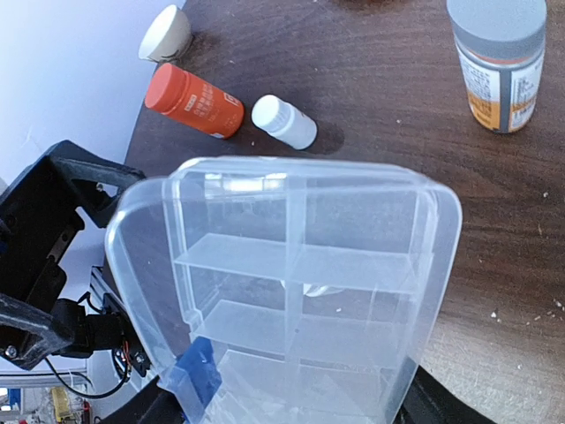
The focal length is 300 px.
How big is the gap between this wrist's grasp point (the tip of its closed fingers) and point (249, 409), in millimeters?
20

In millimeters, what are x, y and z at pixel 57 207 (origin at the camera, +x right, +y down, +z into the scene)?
(-154, -2, 161)

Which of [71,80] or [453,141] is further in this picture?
[71,80]

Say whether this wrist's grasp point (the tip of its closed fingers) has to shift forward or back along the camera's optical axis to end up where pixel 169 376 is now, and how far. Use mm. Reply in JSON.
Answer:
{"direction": "back", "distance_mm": 22}

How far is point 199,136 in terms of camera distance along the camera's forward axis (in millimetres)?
389

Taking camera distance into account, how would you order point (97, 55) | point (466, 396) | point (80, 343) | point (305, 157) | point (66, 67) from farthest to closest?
point (97, 55)
point (66, 67)
point (80, 343)
point (305, 157)
point (466, 396)

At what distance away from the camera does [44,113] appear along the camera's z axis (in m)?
0.436

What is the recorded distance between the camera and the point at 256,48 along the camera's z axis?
14.00 inches

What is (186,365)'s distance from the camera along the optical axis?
7.3 centimetres

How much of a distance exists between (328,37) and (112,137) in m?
0.508

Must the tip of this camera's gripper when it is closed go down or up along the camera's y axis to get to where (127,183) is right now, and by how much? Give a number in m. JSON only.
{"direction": "up", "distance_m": 0.069}

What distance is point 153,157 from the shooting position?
464 millimetres

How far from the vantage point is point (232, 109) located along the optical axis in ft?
1.065

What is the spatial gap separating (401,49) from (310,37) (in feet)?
0.378

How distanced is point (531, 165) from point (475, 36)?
11.6cm

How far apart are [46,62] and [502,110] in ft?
2.311

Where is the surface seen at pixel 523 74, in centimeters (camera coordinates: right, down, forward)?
(12.0, -6.9, 10.9)

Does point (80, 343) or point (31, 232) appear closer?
point (31, 232)

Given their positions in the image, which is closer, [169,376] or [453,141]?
[169,376]

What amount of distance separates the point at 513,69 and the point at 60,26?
2.351ft

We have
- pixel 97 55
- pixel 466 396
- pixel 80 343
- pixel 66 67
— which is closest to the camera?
pixel 466 396

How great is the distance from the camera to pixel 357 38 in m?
0.265

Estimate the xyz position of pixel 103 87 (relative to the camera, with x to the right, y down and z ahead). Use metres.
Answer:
(-0.391, -0.262, 0.521)

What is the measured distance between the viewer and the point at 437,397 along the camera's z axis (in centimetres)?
6.1

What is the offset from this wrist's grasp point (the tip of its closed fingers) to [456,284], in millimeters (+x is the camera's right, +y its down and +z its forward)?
(118, -2, 90)

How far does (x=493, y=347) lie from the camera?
6.18 inches

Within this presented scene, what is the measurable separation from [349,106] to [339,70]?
4.5 centimetres
